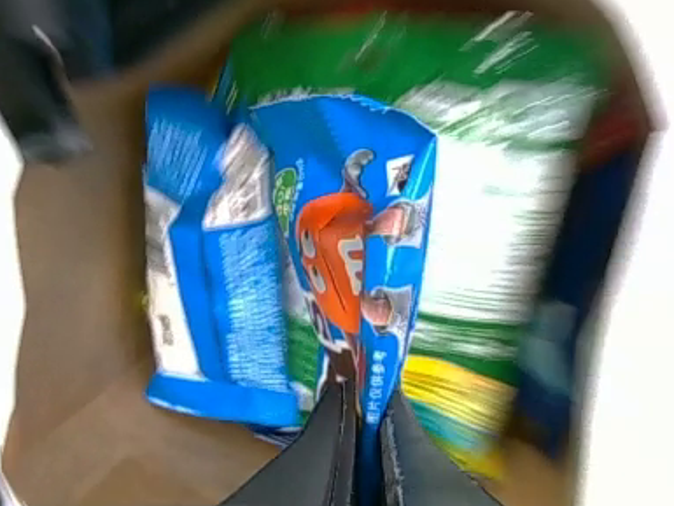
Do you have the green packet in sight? Yes.
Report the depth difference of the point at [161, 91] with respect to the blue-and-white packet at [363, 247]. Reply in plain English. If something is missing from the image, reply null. How much farther the point at [161, 91] is than the blue-and-white packet at [363, 247] from the camera: 122 millimeters.
